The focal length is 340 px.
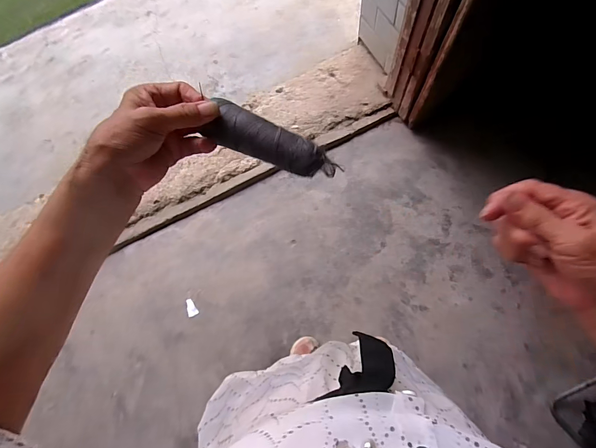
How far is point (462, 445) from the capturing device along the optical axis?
234mm

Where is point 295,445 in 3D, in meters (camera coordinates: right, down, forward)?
(-0.001, 0.148, 0.226)

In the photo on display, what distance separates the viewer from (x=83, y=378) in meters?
1.17

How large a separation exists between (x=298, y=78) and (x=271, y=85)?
123 millimetres

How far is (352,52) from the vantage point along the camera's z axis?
1439 mm

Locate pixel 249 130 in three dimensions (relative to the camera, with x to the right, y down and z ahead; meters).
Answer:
(-0.043, -0.083, 0.298)

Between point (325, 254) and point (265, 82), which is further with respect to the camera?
point (265, 82)

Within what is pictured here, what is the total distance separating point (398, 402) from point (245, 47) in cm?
159.5

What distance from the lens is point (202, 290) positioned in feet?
4.06

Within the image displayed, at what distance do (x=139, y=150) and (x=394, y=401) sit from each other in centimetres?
28.9

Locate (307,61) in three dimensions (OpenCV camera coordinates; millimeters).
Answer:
(44, -726, 1509)

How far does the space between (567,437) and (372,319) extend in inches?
26.07

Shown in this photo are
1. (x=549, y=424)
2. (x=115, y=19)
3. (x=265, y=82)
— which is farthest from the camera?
(x=115, y=19)

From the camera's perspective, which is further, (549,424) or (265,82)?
(265,82)

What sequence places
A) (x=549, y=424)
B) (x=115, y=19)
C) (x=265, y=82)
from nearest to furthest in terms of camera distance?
(x=549, y=424) < (x=265, y=82) < (x=115, y=19)

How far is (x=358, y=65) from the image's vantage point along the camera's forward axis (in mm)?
1403

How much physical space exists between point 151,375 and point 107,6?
169.6 cm

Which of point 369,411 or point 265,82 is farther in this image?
point 265,82

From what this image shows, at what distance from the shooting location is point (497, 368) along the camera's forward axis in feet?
3.67

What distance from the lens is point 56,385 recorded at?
3.871ft

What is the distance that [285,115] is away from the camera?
4.336 ft

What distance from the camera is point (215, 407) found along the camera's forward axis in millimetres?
421

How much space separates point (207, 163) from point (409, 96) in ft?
2.61
